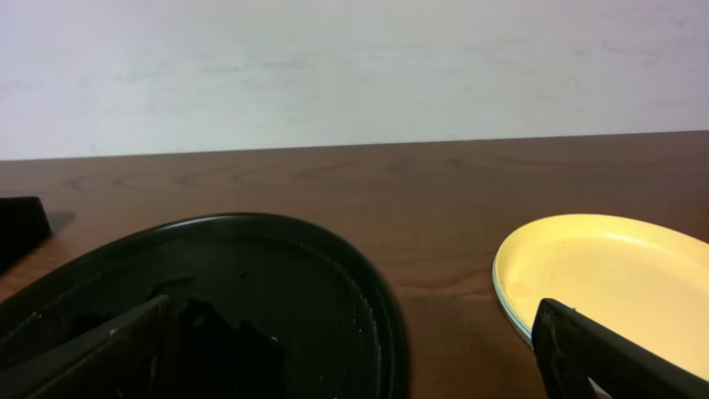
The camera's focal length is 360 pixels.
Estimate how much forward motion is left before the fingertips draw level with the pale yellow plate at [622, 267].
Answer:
19.2 centimetres
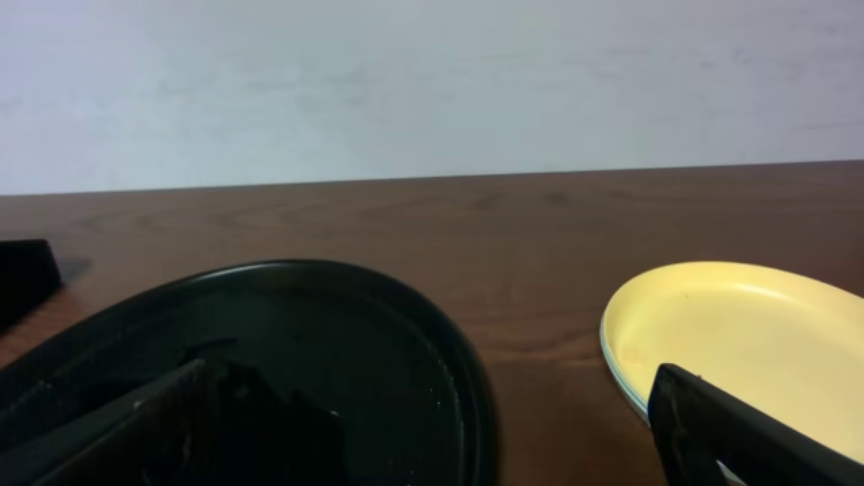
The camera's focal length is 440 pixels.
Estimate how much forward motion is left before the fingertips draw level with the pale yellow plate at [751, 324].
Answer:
19.4 centimetres
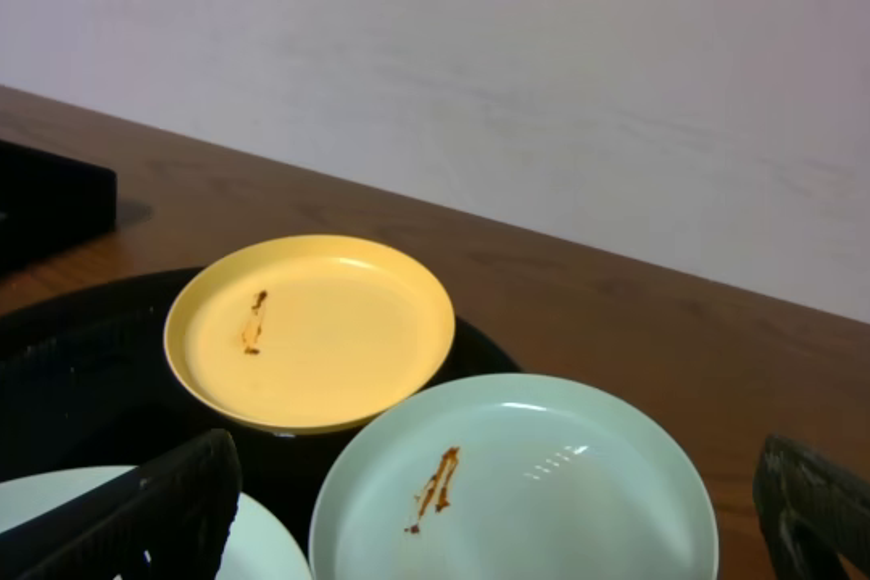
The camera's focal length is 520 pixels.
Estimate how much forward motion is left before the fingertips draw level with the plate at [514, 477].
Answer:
14.5 centimetres
